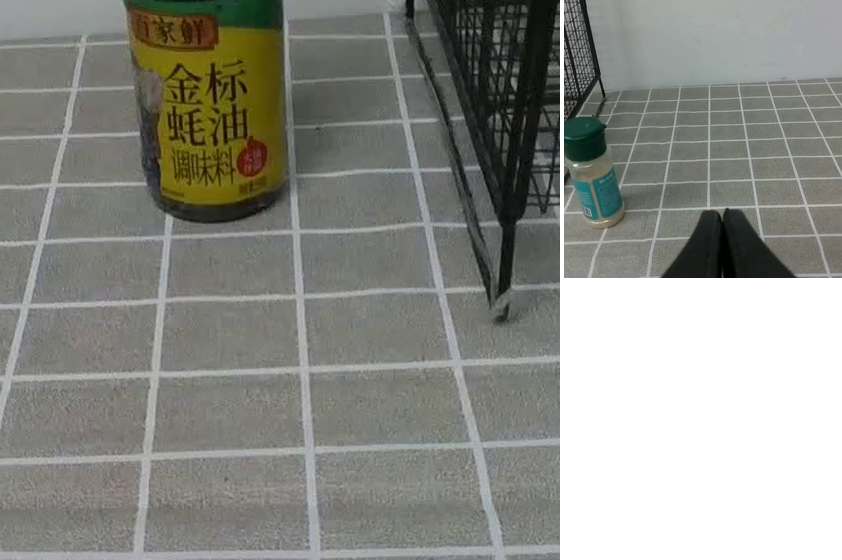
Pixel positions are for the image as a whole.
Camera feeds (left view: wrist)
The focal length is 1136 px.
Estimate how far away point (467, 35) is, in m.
0.418
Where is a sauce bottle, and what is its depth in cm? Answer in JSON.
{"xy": [207, 103], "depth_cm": 40.4}
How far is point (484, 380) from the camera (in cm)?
36.0
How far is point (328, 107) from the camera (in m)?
0.495
